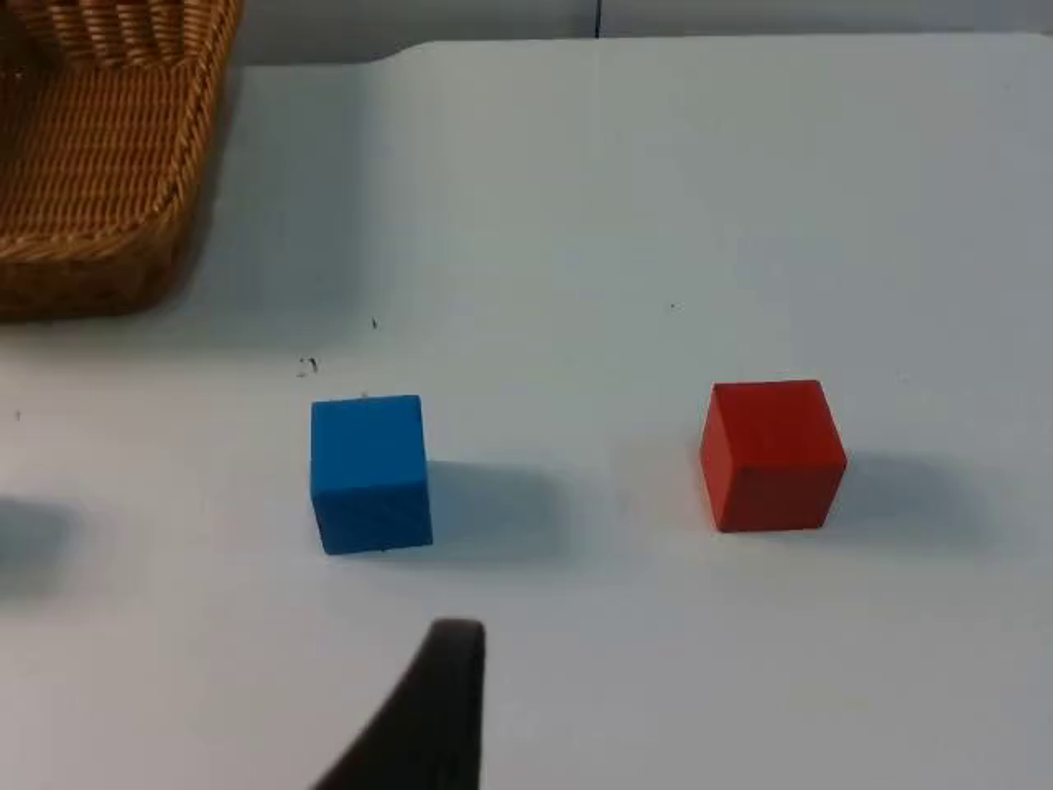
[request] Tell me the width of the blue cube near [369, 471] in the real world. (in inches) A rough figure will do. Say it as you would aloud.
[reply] two inches
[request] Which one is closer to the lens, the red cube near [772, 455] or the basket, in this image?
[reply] the red cube
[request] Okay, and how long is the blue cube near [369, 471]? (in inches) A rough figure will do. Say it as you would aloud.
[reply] three inches
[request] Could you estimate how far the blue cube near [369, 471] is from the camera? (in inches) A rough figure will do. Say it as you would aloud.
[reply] seventeen inches
